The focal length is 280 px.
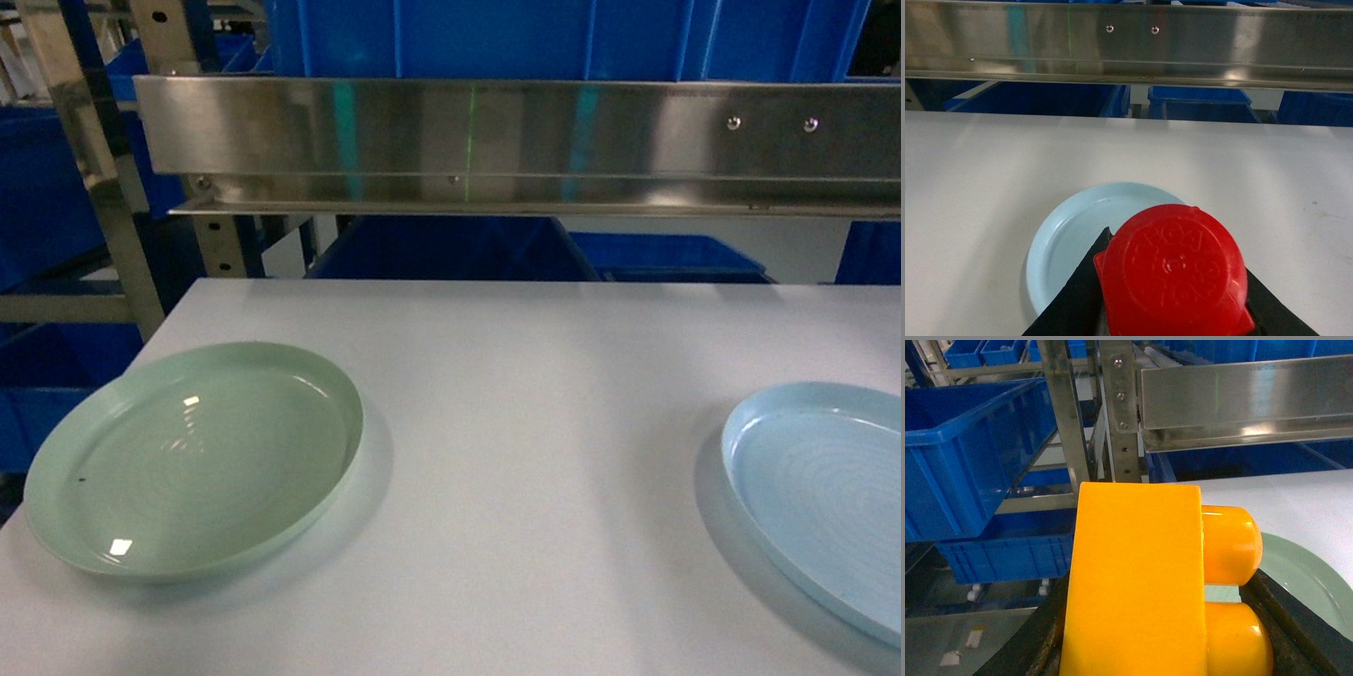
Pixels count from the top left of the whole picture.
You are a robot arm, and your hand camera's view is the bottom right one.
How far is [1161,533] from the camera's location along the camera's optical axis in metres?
0.080

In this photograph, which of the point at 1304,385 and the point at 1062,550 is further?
the point at 1062,550

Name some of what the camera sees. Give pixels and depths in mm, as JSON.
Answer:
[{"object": "big blue bin", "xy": [968, 446], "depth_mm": 411}, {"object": "white bench", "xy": [1298, 494], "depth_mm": 409}, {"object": "yellow block", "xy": [1136, 586], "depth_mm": 75}, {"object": "green plate", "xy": [1310, 571], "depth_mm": 301}]

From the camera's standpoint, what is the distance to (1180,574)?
76mm

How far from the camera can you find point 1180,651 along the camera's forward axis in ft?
0.230

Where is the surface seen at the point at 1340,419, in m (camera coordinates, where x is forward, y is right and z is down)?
(0.381, 0.283, -0.131)

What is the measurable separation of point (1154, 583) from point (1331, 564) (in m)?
0.324

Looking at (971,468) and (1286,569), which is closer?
(1286,569)

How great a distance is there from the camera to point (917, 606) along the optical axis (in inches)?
32.93

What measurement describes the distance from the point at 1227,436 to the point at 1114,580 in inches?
14.08

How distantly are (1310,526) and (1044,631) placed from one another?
1.267 feet

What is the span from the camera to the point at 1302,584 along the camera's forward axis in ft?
0.966

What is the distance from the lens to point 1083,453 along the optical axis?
48.9 centimetres

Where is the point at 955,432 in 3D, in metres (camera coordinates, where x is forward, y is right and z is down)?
(0.367, -0.234, -0.109)

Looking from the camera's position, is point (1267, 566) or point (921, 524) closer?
point (1267, 566)

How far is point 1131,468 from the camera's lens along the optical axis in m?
0.544

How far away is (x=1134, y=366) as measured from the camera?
40.7cm

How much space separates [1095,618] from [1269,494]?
40.4 centimetres
